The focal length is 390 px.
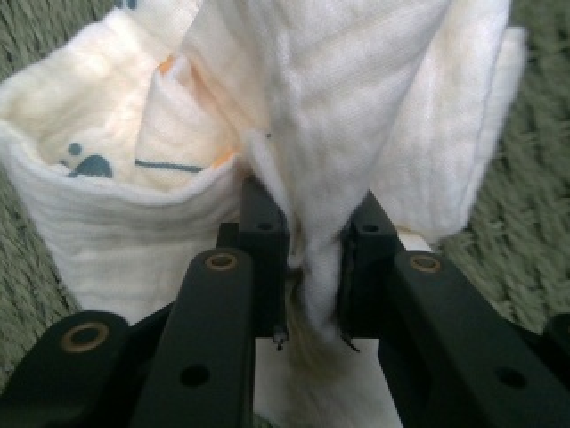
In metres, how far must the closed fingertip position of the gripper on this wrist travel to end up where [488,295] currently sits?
0.066

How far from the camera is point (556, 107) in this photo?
0.121 metres

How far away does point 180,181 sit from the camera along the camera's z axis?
106 millimetres

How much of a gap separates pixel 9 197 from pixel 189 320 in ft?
0.310

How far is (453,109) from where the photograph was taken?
0.099 m

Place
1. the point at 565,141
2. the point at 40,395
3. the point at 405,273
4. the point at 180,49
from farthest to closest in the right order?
the point at 565,141
the point at 180,49
the point at 405,273
the point at 40,395

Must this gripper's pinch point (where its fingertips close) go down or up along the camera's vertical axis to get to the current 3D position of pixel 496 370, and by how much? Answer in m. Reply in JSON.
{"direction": "down", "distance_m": 0.019}

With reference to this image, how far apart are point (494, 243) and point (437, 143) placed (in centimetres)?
4.6

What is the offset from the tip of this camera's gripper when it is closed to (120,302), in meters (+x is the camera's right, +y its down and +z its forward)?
(-0.057, 0.025, 0.004)

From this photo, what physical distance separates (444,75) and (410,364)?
2.83 inches

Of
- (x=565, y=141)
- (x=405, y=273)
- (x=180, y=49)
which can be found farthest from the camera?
(x=565, y=141)

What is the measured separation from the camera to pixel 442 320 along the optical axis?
0.063m

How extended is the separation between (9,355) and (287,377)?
9.6 cm

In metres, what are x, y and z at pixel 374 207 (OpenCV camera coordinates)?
(0.021, -0.001, 0.093)

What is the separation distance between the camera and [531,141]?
12.2cm

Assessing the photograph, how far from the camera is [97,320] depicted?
6.3cm

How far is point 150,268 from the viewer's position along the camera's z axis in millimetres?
119

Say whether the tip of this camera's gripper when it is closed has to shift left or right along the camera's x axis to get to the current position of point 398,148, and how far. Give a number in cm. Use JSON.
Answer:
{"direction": "right", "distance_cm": 2.3}

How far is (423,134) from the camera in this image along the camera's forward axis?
4.01 inches

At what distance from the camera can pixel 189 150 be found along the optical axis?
0.342ft

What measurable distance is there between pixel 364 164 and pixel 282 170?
0.065ft

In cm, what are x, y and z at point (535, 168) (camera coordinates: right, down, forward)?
(7.9, -1.4, 12.3)

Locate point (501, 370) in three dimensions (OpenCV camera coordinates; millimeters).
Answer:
(30, 22, 54)

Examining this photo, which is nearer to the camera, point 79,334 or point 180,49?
point 79,334

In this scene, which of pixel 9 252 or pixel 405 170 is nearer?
pixel 405 170

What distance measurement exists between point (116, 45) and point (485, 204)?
0.391ft

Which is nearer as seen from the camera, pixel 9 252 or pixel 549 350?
pixel 549 350
